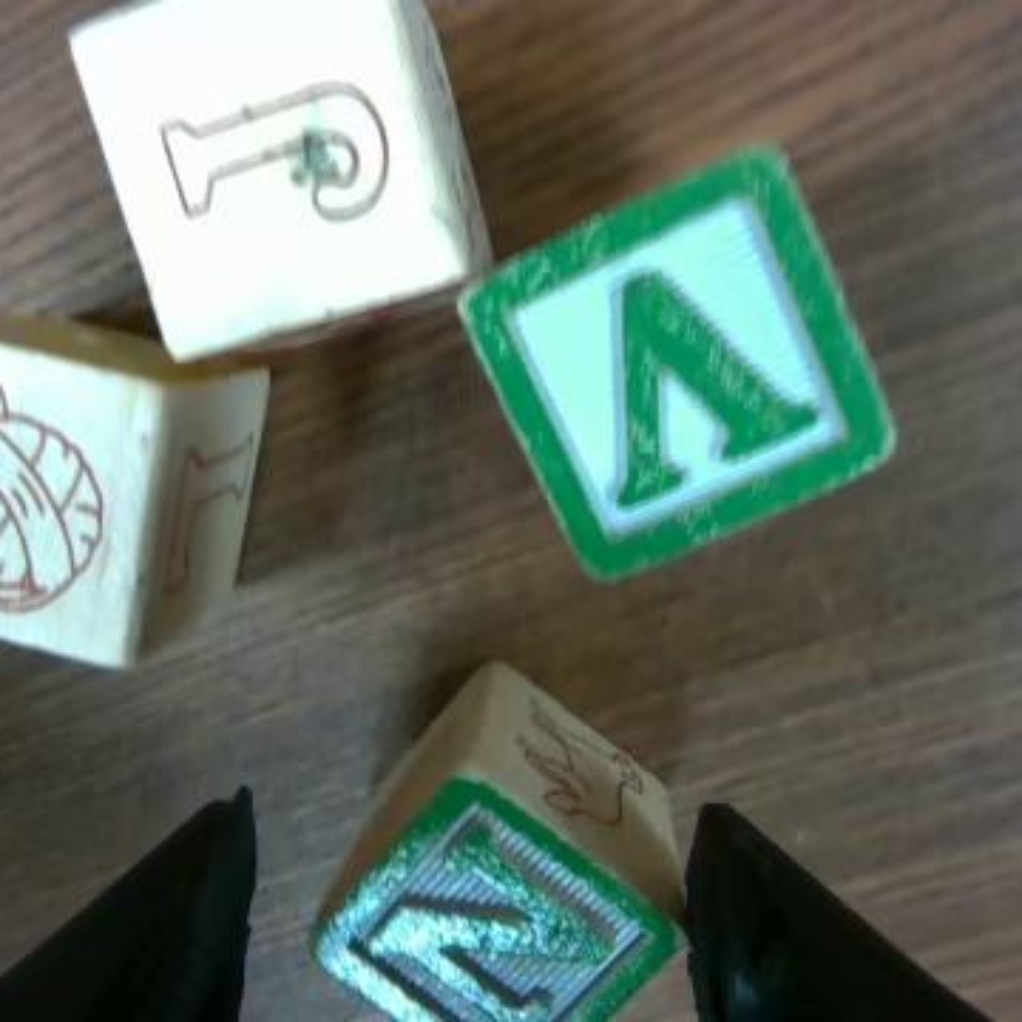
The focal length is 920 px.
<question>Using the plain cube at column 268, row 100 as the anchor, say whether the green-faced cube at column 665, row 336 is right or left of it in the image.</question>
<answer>Right.</answer>
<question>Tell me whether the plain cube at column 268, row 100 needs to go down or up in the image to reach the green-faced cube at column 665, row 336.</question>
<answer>Down.</answer>
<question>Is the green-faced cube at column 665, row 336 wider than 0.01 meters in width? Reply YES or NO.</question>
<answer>YES.</answer>
